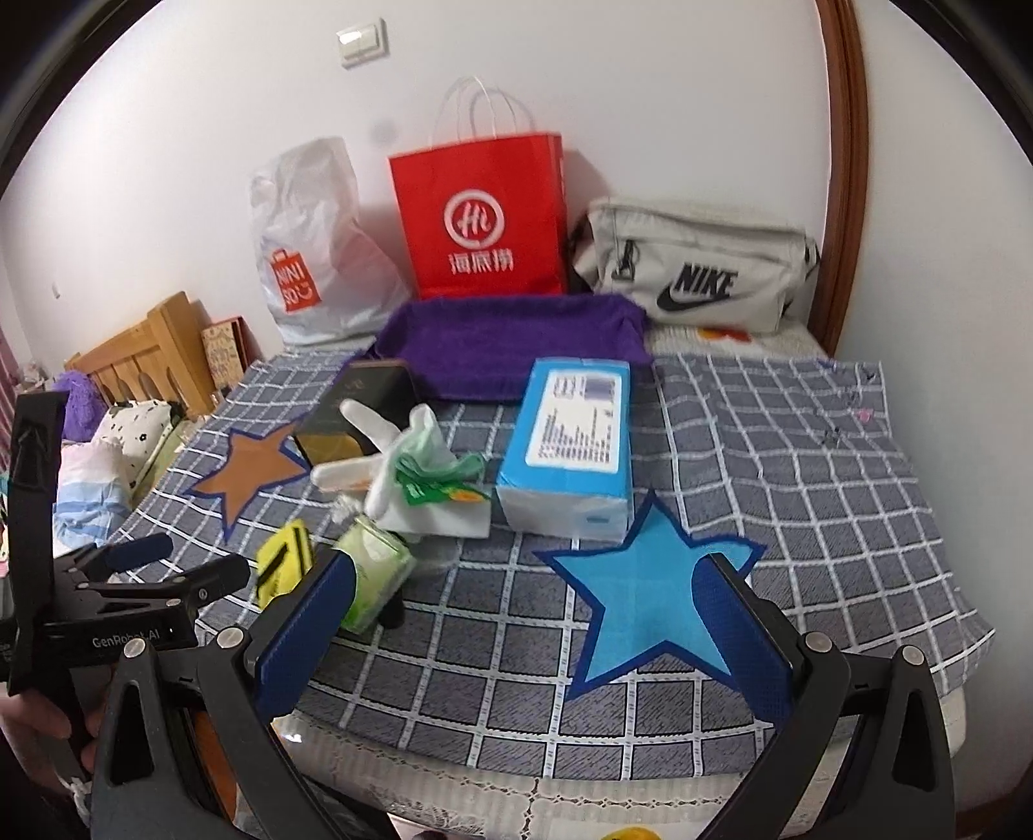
1. How broad is the blue tissue pack? Give it in cm. Reply in plain English.
8.7 cm or so.
2. From the camera's point of view, which is nearer: the blue star near column 636, row 587 or the purple towel near column 468, row 348? Reply in plain English.
The blue star is closer to the camera.
